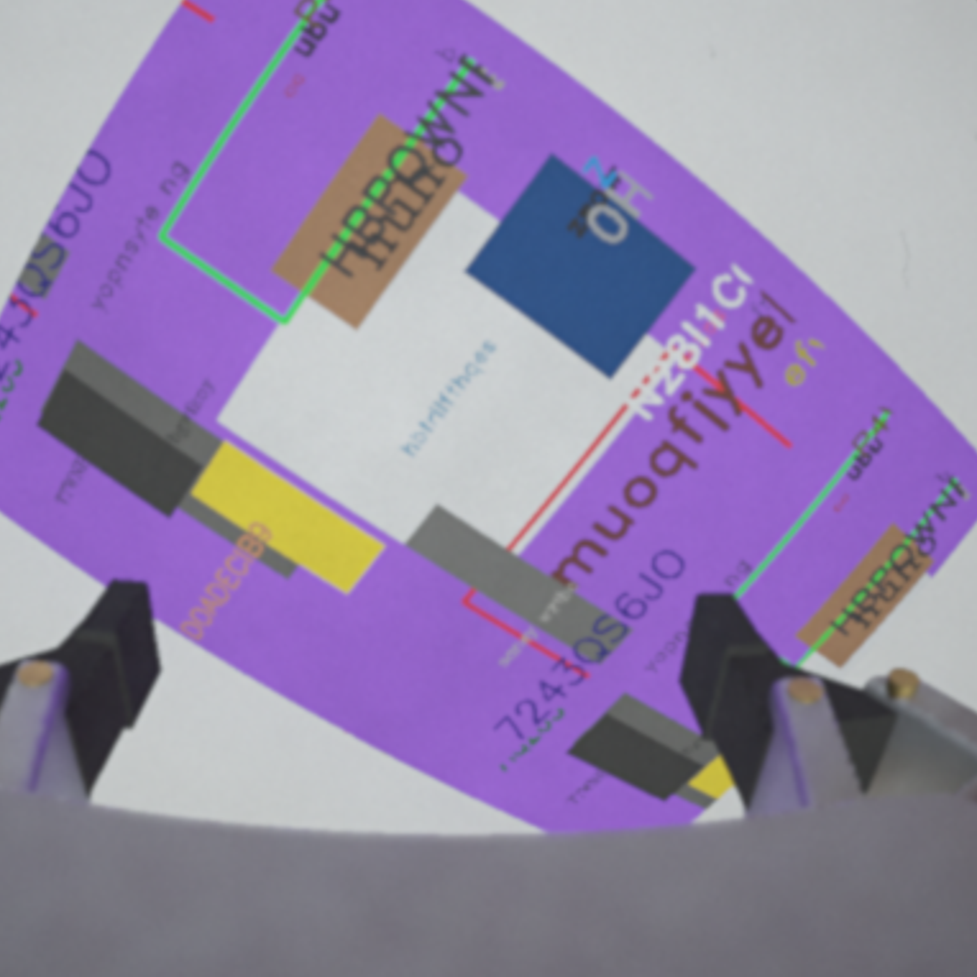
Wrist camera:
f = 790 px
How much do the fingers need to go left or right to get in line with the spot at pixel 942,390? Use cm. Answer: 12.6 cm right, more or less.
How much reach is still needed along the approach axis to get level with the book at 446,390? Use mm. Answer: About 40 mm.
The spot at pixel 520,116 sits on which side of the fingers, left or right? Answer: Should be right.
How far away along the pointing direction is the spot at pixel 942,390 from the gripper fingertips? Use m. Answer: Estimated 0.060 m.
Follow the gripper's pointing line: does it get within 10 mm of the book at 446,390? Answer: no
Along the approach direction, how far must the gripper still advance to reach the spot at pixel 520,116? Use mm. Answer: It's 40 mm.
